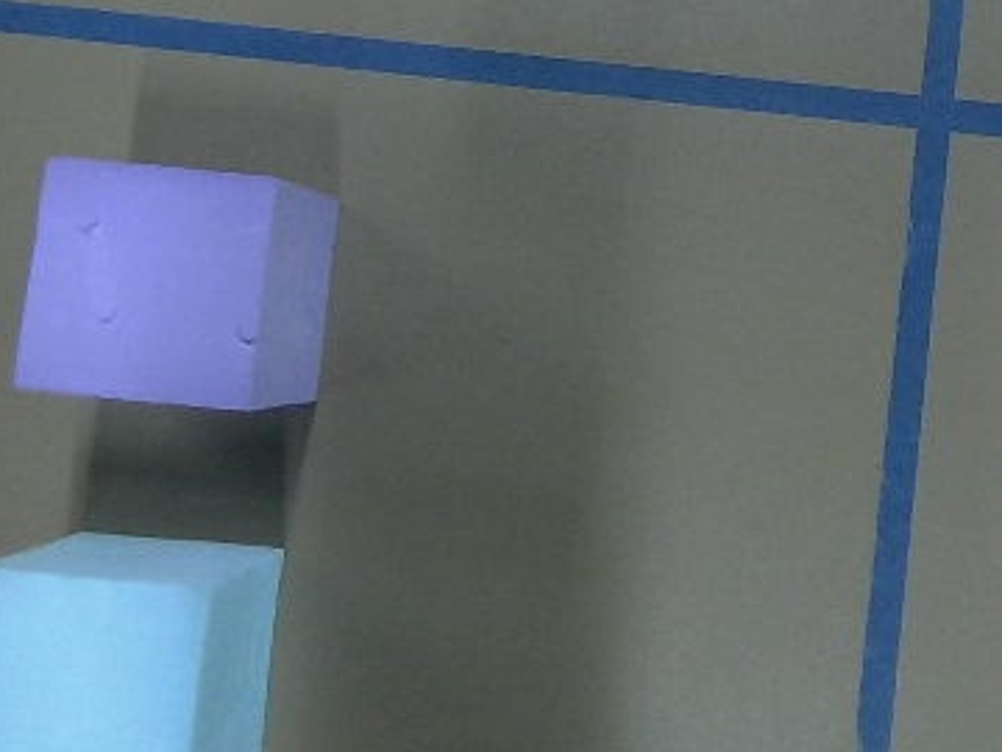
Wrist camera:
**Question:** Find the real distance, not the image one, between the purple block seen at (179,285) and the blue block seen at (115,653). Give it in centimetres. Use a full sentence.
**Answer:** As the crow flies, the purple block seen at (179,285) to the blue block seen at (115,653) is 9.2 centimetres.

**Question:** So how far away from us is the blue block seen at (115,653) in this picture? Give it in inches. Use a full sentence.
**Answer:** Looking through the camera, the blue block seen at (115,653) is about 12.5 inches away.

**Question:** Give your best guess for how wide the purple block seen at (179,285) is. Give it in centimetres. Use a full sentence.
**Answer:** The width of the purple block seen at (179,285) is 7.9 centimetres.

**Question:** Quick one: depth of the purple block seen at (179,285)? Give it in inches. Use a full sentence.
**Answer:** The purple block seen at (179,285) appears at a camera distance of 12.9 inches.

